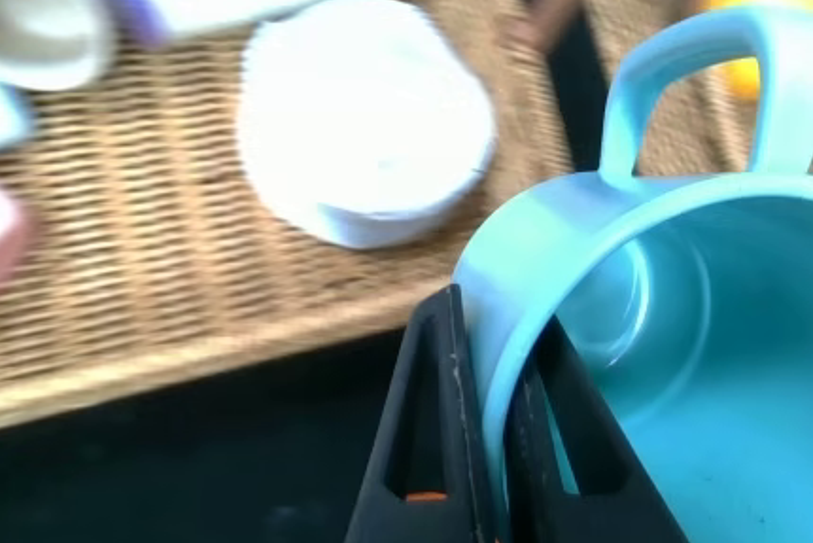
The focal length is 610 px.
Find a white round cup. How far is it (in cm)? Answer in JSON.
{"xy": [369, 114], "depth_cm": 24.7}
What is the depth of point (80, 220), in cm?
25.6
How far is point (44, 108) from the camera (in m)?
0.258
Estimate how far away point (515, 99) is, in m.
0.256
